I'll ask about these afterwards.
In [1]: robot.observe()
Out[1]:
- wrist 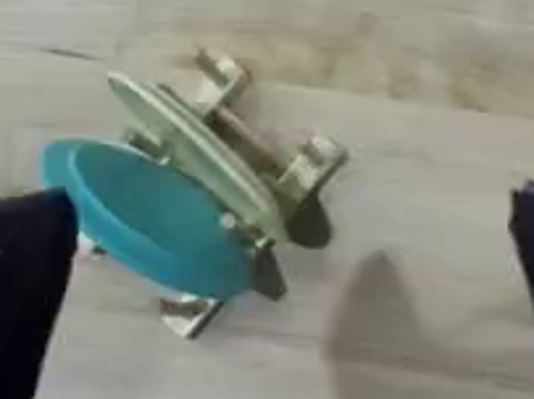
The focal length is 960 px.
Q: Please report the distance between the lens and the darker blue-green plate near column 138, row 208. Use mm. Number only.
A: 428
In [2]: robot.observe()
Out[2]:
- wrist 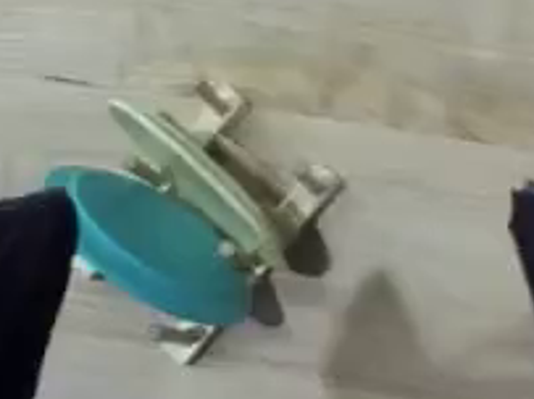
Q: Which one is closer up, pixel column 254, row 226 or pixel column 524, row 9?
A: pixel column 254, row 226
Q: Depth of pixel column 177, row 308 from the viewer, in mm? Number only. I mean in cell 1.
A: 510
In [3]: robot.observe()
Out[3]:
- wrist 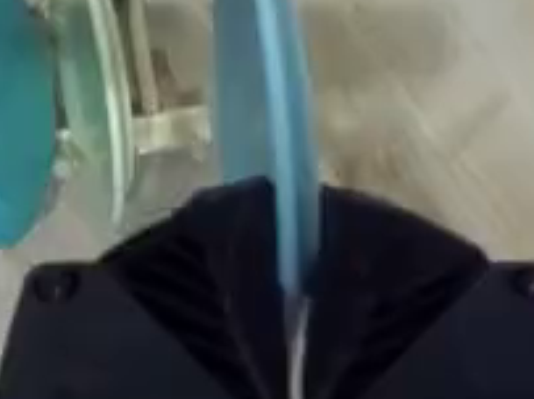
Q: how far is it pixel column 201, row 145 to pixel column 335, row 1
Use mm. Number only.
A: 90
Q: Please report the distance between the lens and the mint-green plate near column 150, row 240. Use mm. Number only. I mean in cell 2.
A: 438
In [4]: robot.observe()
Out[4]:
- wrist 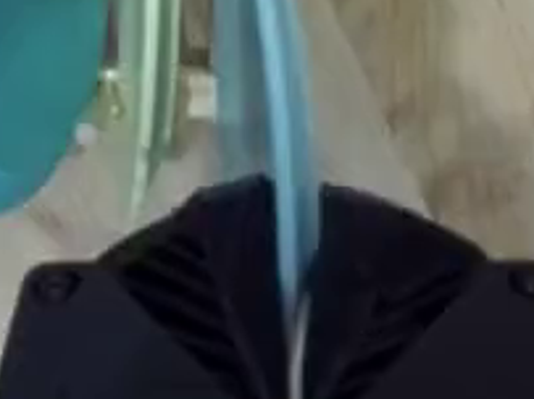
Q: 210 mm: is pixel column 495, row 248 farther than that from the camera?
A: Yes.
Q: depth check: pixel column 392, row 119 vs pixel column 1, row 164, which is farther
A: pixel column 392, row 119
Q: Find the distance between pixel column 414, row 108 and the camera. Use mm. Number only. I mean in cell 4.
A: 360
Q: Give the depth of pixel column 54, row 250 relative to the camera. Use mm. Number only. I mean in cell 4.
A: 375
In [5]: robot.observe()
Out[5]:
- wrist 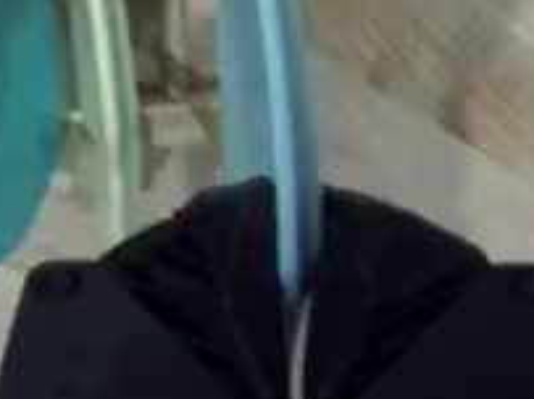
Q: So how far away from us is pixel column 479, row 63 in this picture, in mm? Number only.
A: 373
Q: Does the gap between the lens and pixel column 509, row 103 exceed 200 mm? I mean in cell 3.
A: Yes.
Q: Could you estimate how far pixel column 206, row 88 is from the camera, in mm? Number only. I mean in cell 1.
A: 510
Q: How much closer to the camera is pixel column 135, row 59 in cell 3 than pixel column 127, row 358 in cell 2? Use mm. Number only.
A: 99
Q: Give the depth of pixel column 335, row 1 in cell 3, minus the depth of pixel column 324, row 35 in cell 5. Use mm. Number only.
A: 69
